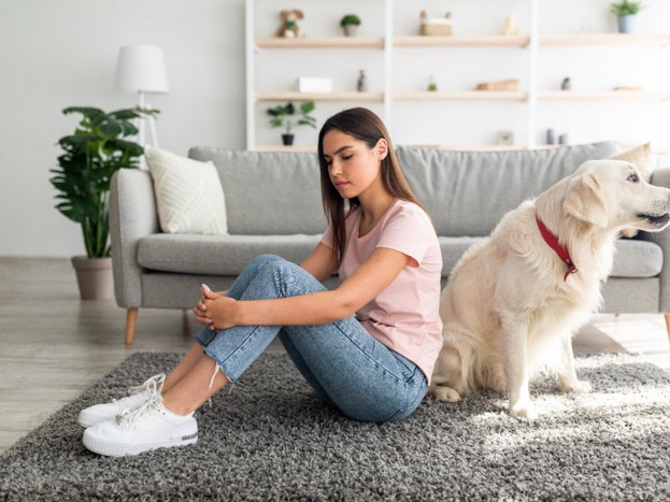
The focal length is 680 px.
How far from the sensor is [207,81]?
590cm

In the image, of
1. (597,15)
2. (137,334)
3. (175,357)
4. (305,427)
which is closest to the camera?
(305,427)

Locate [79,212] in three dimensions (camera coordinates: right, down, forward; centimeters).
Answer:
(-153, -23, 408)

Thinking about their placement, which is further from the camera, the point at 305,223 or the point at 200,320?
the point at 305,223

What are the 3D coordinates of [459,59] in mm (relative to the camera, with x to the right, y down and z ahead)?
(1061, -1628, 5746)

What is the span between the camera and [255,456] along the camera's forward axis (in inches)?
64.2

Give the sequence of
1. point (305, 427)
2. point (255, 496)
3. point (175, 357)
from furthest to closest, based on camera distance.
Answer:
1. point (175, 357)
2. point (305, 427)
3. point (255, 496)

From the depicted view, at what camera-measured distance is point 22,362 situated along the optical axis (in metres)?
2.63

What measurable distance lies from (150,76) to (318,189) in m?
2.45

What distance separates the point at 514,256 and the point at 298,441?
82 cm

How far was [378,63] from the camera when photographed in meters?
5.79

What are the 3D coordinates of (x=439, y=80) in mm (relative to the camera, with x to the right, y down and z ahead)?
(893, -1463, 5784)

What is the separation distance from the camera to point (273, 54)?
5821 millimetres

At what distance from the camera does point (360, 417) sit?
1.81 m

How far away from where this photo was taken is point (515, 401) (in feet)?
6.41

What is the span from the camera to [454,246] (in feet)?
9.25

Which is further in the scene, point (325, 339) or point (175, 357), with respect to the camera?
point (175, 357)

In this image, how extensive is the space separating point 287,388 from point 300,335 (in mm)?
669

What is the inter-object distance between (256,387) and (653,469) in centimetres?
120

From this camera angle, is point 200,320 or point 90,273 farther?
point 90,273

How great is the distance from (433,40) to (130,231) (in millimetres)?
3442

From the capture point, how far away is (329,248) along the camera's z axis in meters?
1.93

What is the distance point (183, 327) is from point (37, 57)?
12.5 ft
